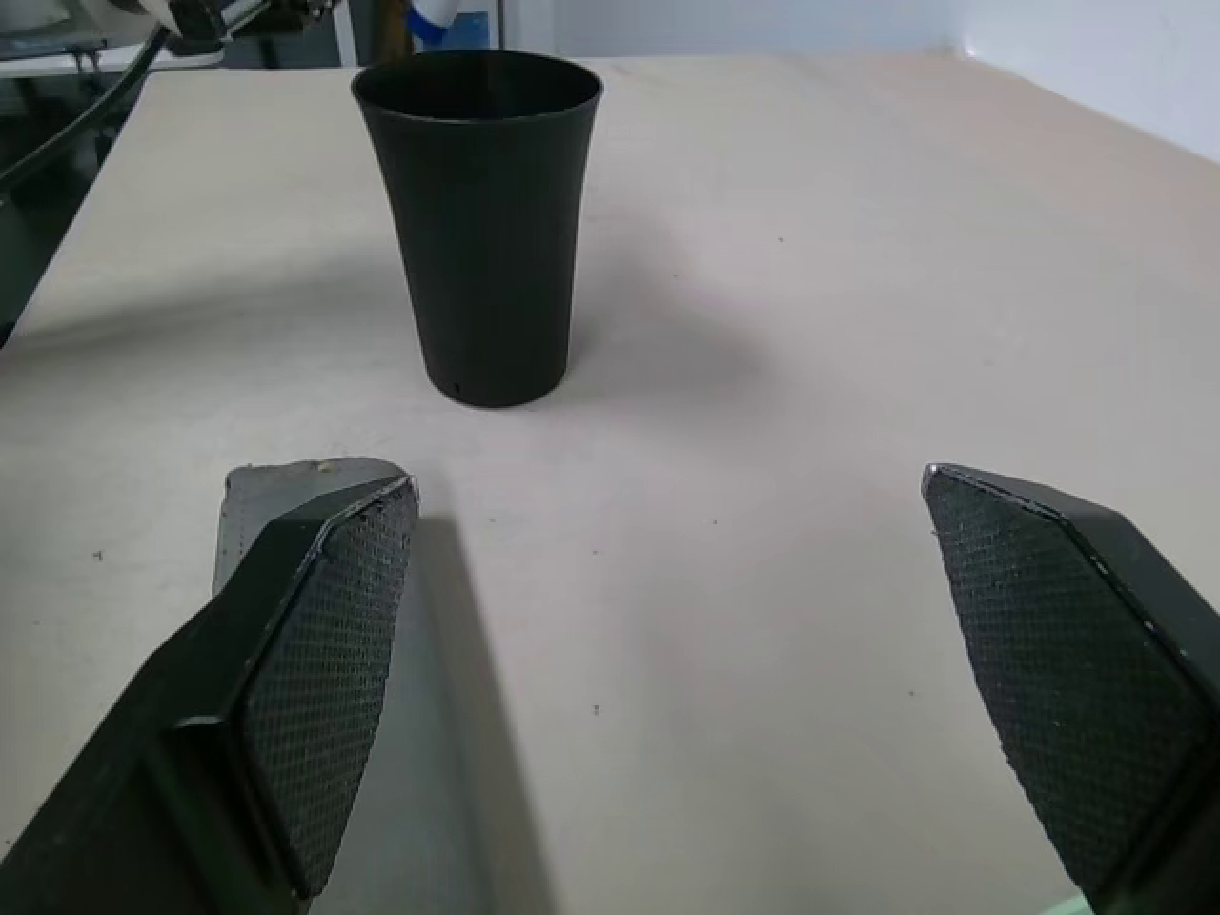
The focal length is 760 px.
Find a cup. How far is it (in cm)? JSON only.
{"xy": [483, 229], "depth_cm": 25.4}
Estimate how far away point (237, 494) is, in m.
0.216
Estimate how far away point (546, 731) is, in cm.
20.4
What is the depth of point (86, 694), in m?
0.210
